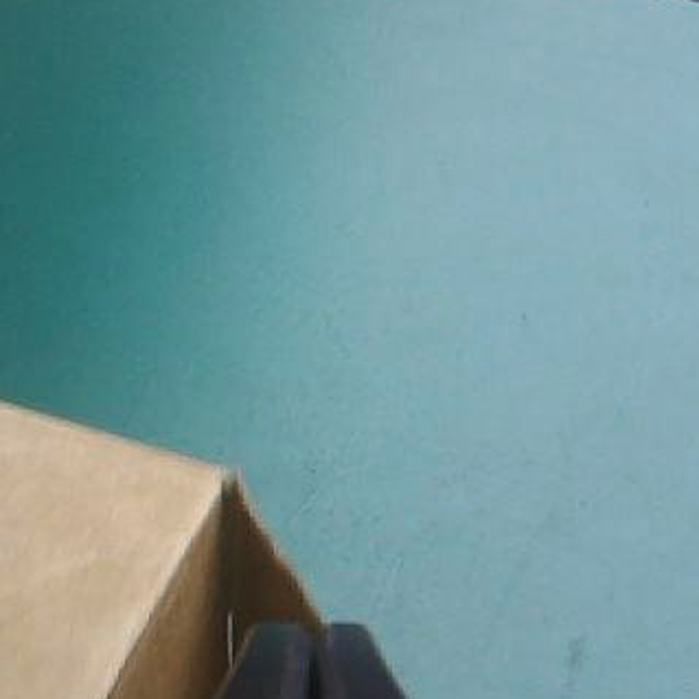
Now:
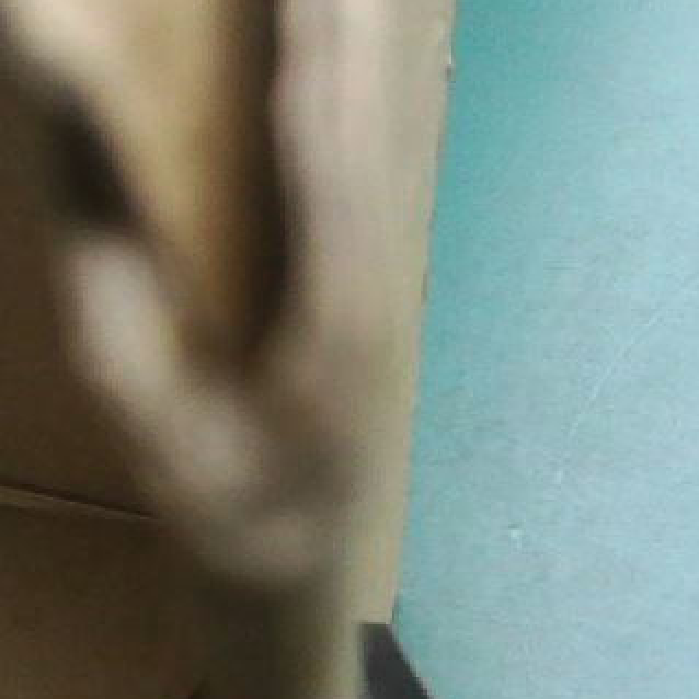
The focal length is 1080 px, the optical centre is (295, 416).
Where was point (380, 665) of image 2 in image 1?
on the gripper
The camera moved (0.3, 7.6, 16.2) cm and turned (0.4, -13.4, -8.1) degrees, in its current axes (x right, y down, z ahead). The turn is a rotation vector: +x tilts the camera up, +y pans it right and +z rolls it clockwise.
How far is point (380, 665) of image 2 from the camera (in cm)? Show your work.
Same point in image 1: it moves with the camera, so can't triangulate
Depth by eye ≈ 10.6 cm
